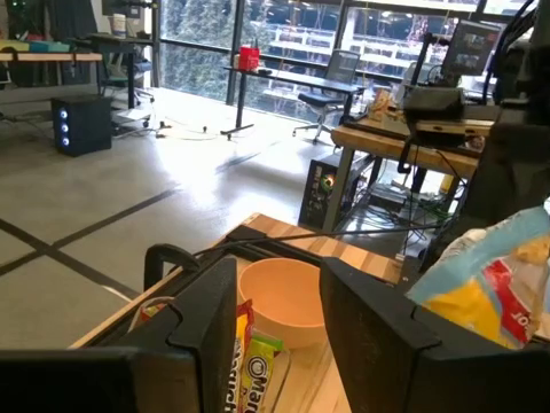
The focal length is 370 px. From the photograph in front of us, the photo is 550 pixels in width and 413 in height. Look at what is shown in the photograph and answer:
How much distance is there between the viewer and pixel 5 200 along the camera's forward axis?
2.357 metres

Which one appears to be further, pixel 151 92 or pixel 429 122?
pixel 151 92

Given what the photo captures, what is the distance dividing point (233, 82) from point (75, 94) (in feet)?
7.398

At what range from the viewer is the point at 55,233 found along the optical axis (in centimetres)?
212.2

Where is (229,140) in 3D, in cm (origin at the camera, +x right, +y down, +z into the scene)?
(-54.4, -77.9, 438.8)

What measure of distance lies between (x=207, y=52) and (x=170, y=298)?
5.079 metres

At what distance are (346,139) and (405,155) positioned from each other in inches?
11.99

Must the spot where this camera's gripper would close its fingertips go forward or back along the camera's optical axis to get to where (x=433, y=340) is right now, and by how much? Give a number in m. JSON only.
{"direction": "back", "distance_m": 0.048}

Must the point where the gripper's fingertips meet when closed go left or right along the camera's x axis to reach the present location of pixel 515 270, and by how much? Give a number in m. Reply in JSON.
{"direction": "right", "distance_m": 0.126}

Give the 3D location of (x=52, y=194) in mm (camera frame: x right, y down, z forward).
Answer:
(-1590, -86, 2531)

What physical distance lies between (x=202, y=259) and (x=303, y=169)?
3247 millimetres

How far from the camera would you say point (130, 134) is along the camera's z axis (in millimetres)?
4004

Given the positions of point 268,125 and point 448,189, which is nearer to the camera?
point 448,189

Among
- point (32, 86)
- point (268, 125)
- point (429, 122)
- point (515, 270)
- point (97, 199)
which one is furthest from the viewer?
point (268, 125)

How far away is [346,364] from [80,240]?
2.336 metres

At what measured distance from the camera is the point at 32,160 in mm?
2995

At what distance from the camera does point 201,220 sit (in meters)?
2.567

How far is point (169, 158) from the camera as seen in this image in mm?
3542

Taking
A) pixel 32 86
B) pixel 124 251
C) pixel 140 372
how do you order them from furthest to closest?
pixel 32 86 > pixel 124 251 > pixel 140 372

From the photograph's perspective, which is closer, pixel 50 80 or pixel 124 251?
pixel 124 251

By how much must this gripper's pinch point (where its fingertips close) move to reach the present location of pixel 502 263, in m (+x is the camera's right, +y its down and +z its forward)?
(0.120, 0.011, 0.097)

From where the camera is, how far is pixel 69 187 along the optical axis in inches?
105.67

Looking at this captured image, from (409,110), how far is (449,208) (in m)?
2.730

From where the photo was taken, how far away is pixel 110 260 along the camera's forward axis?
1978 millimetres

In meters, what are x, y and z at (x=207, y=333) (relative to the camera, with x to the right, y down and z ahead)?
(-0.012, 0.022, 0.063)

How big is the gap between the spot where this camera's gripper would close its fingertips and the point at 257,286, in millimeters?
445

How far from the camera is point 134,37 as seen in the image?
379.0 cm
